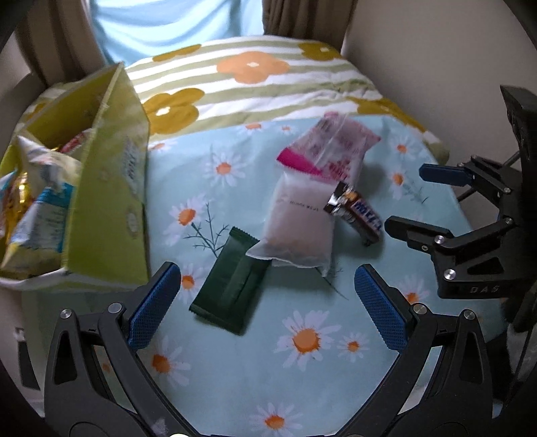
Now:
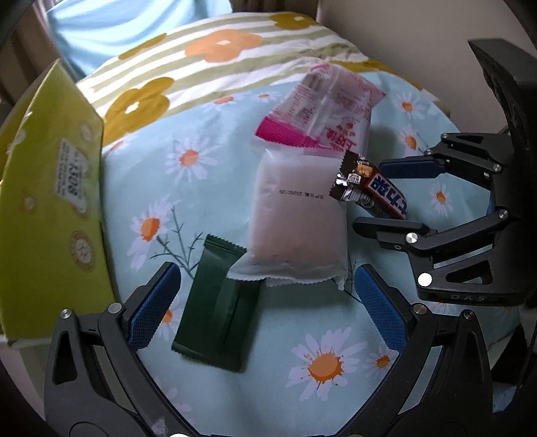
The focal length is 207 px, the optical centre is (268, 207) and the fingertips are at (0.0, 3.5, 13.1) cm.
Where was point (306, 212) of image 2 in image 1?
[305, 219]
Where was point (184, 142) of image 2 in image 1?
[220, 156]
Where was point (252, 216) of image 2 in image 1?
[268, 216]
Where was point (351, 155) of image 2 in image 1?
[342, 185]
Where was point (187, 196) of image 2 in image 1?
[220, 197]
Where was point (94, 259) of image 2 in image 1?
[138, 231]
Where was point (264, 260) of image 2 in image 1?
[273, 247]
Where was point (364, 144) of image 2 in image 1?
[355, 177]
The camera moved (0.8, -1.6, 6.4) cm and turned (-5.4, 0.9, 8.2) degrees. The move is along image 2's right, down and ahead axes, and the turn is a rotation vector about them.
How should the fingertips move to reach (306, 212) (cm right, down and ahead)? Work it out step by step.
In image 1: (305, 219)
Lens distortion: small
Corrected for the turn = (305, 219) rotated by (5.4, -0.9, -8.2) degrees = (302, 194)
Parallax in y = 194 − 212 = -18 px
Pixels from centre = 194 − 207 = -13 px
Depth = (focal length × move down − pixels from centre × move ahead) / parallax = (207 × (-1.6) − (-13) × 6.4) / (-18) = (-331.2 − (-83.2)) / (-18) = -248 / (-18) = 13.8 cm
Right of the camera = (x − centre x) × depth / focal length = (306 − 268) × 13.8 / 207 = 2.5 cm
Down from the camera = (y − centre y) × depth / focal length = (212 − 207) × 13.8 / 207 = 0.3 cm
From the fingertips = (right, down, depth) − fingertips = (2.5, 0.3, 13.8) − (0.0, 3.5, 13.1) = (2.5, -3.2, 0.7) cm
Between the fingers? no
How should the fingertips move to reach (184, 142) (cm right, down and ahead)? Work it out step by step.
In image 1: (220, 156)
Lens distortion: too large to triangulate
Depth ≈ 20.0 cm
Right of the camera ≈ -9.0 cm
Down from the camera ≈ -6.9 cm
From the fingertips = (right, down, depth) − fingertips = (-9.0, -6.9, 20.0) − (0.0, 3.5, 13.1) = (-9.0, -10.4, 6.9) cm
Between the fingers? no
